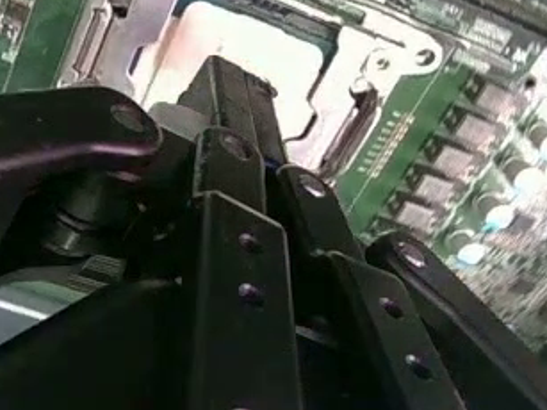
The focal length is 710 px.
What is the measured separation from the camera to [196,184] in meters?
0.108

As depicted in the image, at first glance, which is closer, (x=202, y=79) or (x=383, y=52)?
(x=202, y=79)

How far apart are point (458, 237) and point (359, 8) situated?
8.4 cm

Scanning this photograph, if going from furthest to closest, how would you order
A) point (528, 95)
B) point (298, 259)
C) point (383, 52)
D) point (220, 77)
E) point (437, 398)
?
point (528, 95)
point (383, 52)
point (220, 77)
point (298, 259)
point (437, 398)

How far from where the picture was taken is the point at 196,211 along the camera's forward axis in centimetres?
9.7

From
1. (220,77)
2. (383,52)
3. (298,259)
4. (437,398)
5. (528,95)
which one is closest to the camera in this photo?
(437,398)

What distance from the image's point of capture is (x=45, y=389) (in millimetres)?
67

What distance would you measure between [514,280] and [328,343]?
0.166m

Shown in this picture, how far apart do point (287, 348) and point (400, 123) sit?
5.42 inches

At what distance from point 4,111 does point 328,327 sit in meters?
0.053

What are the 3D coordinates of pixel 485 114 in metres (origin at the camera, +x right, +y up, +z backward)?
(0.059, 0.026, -0.205)

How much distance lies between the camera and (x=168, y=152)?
0.386 ft

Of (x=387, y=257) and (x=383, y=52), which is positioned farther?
(x=383, y=52)

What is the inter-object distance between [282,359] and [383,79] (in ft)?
0.425

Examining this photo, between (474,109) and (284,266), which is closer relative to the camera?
(284,266)

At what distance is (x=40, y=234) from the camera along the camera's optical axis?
0.339 feet

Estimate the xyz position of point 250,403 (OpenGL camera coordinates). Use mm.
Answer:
(-2, -19, -69)

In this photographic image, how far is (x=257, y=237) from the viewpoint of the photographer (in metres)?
0.096

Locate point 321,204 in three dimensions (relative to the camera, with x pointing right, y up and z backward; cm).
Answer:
(0.8, 0.0, -12.5)

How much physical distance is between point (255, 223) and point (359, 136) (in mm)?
107

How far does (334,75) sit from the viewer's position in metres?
0.186

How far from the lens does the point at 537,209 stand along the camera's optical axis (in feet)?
0.759

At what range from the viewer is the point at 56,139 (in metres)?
0.093
